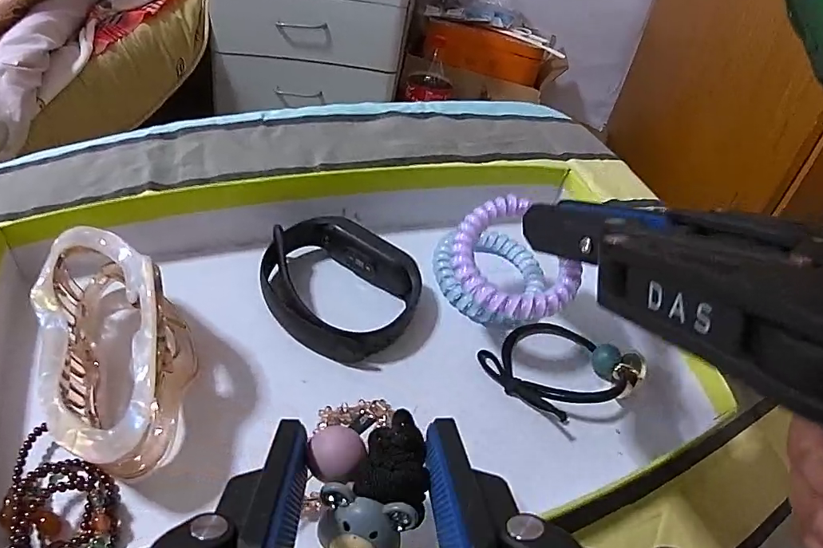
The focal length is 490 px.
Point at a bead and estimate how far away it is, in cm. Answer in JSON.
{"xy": [338, 451], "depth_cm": 10.7}
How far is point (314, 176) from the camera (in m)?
0.200
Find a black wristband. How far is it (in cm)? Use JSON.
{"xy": [381, 264], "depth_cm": 19.5}
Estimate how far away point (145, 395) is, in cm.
12.6
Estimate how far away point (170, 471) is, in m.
0.144
